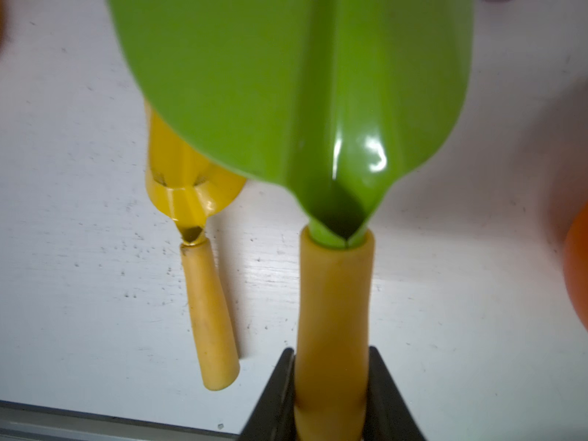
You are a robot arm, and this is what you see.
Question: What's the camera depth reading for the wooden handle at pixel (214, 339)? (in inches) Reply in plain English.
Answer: Seen from the camera, the wooden handle at pixel (214, 339) lies at a depth of 6.3 inches.

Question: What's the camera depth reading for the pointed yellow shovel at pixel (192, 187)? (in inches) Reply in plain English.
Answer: Seen from the camera, the pointed yellow shovel at pixel (192, 187) lies at a depth of 5.4 inches.

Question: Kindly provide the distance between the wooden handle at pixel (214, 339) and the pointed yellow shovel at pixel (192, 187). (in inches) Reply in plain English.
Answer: Going straight from the wooden handle at pixel (214, 339) to the pointed yellow shovel at pixel (192, 187) covers 3.6 inches.

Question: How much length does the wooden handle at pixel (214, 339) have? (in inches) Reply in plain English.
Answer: The longest measurement of the wooden handle at pixel (214, 339) is around 3.8 inches.

